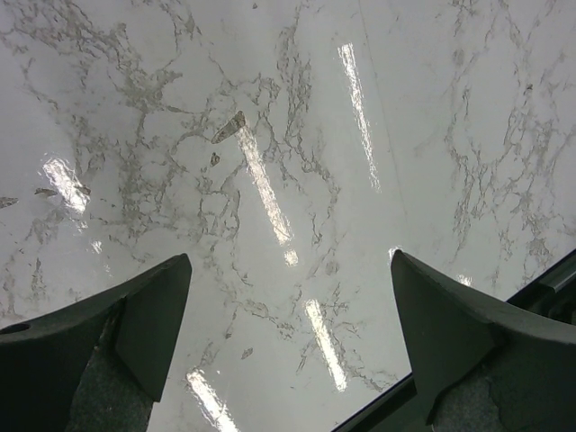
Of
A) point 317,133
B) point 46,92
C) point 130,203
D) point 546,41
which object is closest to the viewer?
point 46,92

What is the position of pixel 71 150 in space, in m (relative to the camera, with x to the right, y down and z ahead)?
(-0.118, -0.035, 0.186)

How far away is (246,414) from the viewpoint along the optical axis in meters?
0.287

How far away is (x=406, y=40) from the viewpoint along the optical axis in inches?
9.95

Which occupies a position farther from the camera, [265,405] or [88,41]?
[265,405]

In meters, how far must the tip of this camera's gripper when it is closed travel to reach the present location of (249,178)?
0.098

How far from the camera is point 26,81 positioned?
17.0cm

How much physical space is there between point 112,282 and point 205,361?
91 millimetres

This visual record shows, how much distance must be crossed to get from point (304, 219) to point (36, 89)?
0.173 meters

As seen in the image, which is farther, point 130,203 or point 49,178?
point 130,203

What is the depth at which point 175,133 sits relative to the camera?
0.205 m

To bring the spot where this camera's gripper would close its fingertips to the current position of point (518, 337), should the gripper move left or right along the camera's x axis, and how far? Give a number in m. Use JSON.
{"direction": "right", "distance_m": 0.044}

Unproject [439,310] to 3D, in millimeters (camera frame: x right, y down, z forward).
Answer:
(42, 26, 101)

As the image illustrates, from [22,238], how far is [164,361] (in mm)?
127

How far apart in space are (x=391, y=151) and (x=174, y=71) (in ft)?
0.546

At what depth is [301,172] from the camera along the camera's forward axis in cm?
24.7

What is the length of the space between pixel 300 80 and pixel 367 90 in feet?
0.176

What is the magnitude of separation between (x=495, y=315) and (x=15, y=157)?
21.7 centimetres

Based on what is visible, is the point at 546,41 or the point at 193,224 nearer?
the point at 193,224

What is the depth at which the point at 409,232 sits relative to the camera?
1.009 feet

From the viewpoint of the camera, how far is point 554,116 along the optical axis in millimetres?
348

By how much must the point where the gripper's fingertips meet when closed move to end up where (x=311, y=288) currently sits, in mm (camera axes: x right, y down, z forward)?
(16, 37, 130)

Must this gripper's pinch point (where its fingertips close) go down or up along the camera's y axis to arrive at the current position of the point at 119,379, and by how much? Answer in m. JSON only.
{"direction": "down", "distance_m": 0.023}

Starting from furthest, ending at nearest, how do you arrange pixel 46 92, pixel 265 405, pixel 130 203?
pixel 265 405 > pixel 130 203 > pixel 46 92

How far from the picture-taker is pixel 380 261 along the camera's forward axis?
11.90 inches

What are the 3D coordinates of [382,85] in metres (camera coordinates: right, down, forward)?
(0.064, -0.095, 0.254)

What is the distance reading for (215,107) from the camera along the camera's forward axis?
21.0 centimetres
